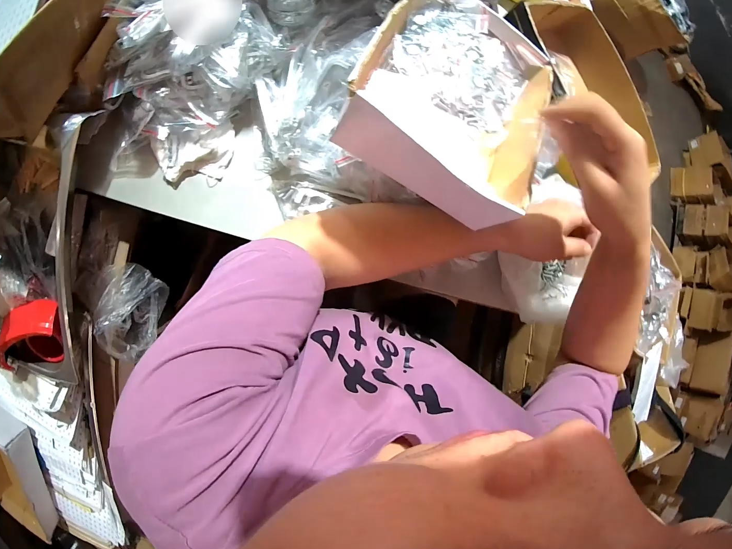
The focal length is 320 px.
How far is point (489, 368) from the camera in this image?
0.726 m

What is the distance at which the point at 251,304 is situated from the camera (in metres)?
0.204

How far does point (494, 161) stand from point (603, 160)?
128 millimetres

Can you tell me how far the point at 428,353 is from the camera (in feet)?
1.122

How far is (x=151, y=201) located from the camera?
12.53 inches

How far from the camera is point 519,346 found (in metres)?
0.624

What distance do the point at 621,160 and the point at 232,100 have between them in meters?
0.374

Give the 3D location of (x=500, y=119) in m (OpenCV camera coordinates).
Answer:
(0.143, -0.167, 0.292)

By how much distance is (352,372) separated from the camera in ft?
0.885

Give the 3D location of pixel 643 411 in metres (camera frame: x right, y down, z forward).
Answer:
(0.653, 0.343, 0.494)

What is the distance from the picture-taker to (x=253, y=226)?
1.153 ft

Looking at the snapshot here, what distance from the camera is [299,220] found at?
0.956ft

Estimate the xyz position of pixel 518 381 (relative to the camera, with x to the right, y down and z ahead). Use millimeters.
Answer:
(329, 239, 614)

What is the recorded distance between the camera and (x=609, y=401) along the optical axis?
0.251 meters
